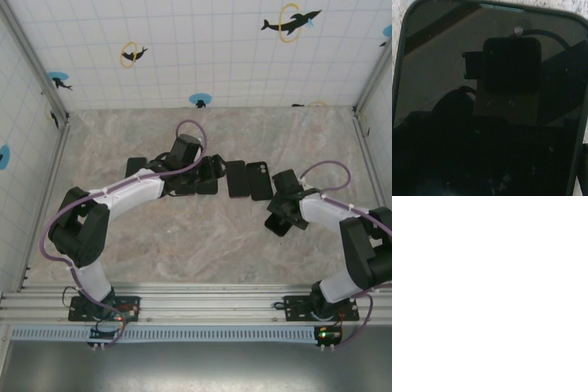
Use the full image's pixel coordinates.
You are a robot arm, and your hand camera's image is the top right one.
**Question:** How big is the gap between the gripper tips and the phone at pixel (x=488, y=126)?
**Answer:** Around 0.013 meters to the phone at pixel (x=488, y=126).

